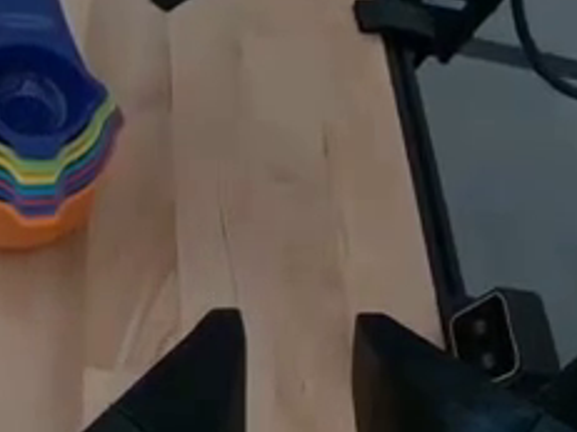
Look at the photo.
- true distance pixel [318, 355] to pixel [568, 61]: 1842 millimetres
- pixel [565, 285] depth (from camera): 1665 millimetres
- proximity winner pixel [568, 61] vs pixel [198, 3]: pixel [198, 3]
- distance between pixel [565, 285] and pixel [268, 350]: 1384 millimetres
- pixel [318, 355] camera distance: 414 millimetres
